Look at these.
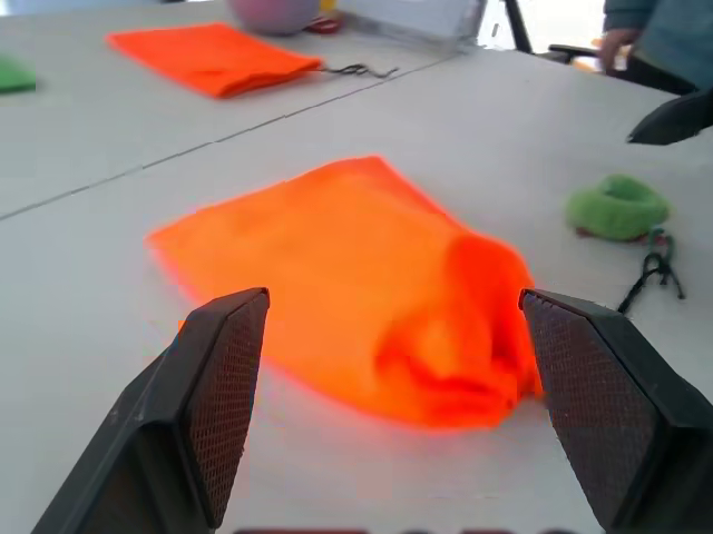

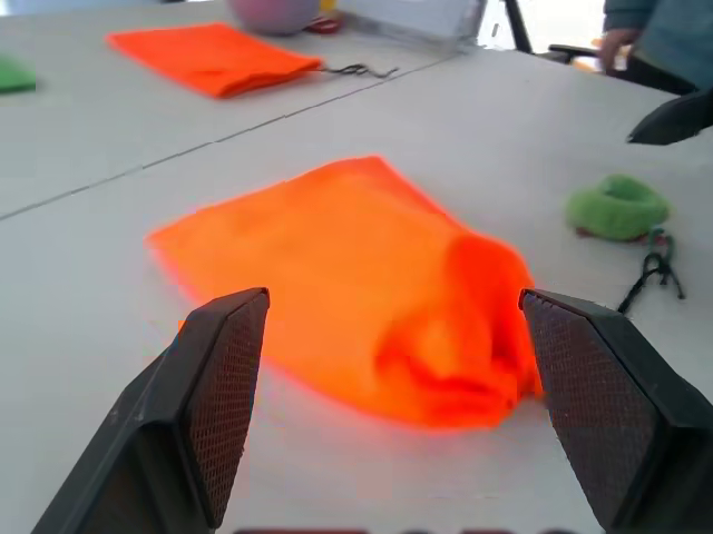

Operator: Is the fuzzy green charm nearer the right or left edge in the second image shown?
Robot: right
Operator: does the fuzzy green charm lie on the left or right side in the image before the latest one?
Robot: right
